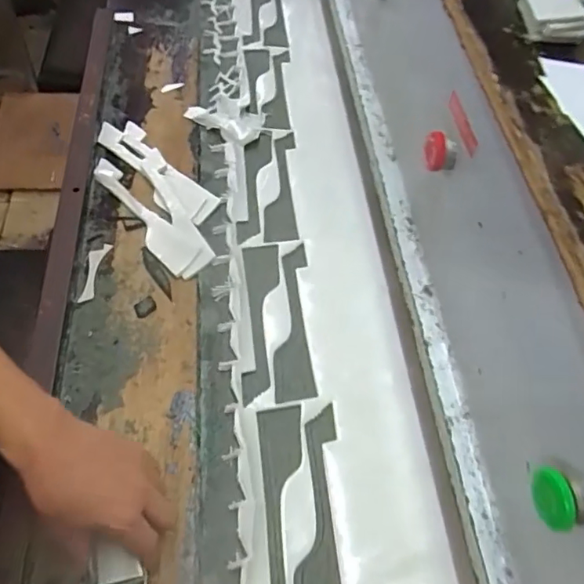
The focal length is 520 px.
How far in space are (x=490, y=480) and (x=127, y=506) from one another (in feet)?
1.002

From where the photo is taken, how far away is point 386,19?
1.062 m

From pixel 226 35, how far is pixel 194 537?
0.844m

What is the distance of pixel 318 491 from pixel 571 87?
43.7 cm

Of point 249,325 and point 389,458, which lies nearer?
point 389,458

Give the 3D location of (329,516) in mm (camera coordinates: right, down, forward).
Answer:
(37, 221, 522)

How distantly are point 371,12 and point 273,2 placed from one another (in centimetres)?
20.2

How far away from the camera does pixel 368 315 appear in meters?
0.616

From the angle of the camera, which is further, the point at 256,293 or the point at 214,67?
the point at 214,67

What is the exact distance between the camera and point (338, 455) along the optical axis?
555mm

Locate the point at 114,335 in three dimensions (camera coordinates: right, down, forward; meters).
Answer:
(-0.205, 0.050, 0.606)

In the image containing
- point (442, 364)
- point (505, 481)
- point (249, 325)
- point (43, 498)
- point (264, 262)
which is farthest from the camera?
point (264, 262)

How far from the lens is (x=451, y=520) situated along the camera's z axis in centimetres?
47.9

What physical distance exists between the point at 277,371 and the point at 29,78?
2436 millimetres

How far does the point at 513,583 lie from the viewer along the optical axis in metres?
0.429

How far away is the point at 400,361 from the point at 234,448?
20.7cm

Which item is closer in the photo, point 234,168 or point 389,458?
point 389,458

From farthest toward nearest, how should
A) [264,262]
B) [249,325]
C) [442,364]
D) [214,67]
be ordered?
[214,67] → [264,262] → [249,325] → [442,364]

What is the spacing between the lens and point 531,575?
1.396 feet

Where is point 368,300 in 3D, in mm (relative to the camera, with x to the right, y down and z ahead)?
(91, 10, 620)

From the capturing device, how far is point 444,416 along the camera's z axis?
501 millimetres

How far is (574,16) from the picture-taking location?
44.5 centimetres

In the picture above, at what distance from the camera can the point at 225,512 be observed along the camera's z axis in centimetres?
51.0
